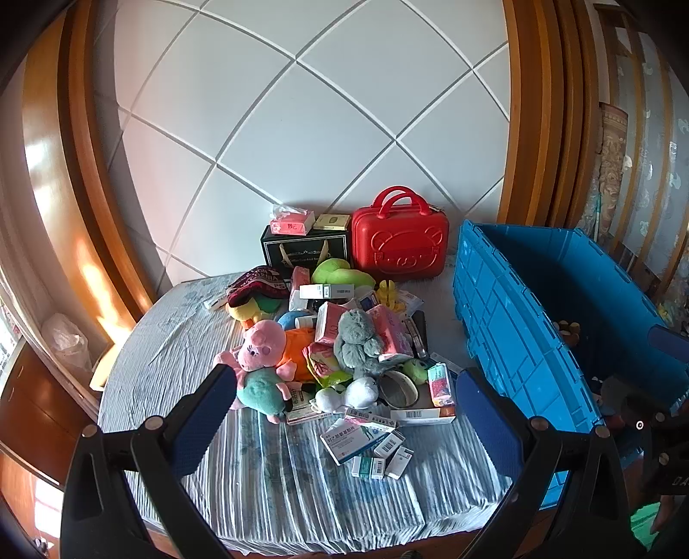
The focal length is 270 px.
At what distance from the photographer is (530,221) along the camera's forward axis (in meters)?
0.85

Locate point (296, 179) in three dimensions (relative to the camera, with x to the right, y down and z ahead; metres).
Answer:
(-0.160, -0.374, 0.816)

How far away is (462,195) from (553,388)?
2.813 ft

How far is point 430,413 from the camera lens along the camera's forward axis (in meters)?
0.48

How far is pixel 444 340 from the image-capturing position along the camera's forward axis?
26.35 inches

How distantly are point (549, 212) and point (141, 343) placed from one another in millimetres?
1677

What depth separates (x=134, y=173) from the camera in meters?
0.67

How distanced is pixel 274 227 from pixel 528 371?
754 mm

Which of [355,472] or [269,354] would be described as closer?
[355,472]

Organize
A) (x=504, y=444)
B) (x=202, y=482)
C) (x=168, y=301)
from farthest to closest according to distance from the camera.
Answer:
1. (x=168, y=301)
2. (x=202, y=482)
3. (x=504, y=444)

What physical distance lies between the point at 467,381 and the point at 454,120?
0.95 m

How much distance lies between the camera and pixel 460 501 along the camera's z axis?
13.72 inches

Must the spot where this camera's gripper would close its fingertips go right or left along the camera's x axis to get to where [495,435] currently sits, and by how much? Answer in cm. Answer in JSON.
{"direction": "right", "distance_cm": 5.4}

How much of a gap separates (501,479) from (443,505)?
0.13 meters

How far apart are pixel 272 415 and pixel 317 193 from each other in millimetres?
695

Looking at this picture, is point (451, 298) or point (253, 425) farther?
point (451, 298)

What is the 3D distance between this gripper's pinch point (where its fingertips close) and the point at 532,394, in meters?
0.34

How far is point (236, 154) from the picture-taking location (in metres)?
0.73

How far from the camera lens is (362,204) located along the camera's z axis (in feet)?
2.97

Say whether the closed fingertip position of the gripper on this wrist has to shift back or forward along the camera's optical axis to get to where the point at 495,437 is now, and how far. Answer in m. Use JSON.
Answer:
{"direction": "back", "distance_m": 0.057}

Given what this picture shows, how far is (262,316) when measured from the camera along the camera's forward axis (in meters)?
0.76

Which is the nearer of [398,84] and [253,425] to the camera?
[253,425]

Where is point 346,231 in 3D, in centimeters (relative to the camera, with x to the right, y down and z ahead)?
(0.6, -18.6, 80.1)

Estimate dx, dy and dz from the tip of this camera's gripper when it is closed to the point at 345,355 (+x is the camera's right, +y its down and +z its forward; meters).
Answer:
(0.002, 0.093, 0.391)

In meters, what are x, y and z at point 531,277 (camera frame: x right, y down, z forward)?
(0.539, -0.041, 0.623)

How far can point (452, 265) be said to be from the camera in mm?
939

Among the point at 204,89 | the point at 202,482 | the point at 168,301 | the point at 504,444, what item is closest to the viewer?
the point at 504,444
